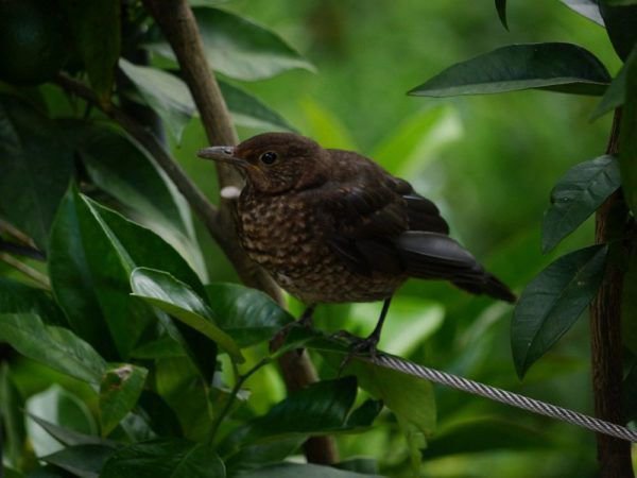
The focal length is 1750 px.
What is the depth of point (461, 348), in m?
1.26
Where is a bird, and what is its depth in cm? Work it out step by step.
Position in the image: (341, 225)
Edge pixels: (201, 155), (510, 302)
Apparent size = √((510 - 201)² + (302 - 155)²) = 342 px
Actual size ≈ 21.1 cm
Distance = focal length × actual size / apparent size = 1750 × 21.1 / 342 = 108.0 cm
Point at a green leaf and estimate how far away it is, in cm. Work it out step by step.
Position in the image: (521, 72)
Edge pixels: (411, 91), (602, 66)
Apparent size = √((602 - 411)² + (91 - 66)²) = 193 px
Actual size ≈ 9.9 cm
Distance = focal length × actual size / apparent size = 1750 × 9.9 / 193 = 89.8 cm
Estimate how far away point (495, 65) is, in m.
0.90
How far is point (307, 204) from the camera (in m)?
1.08
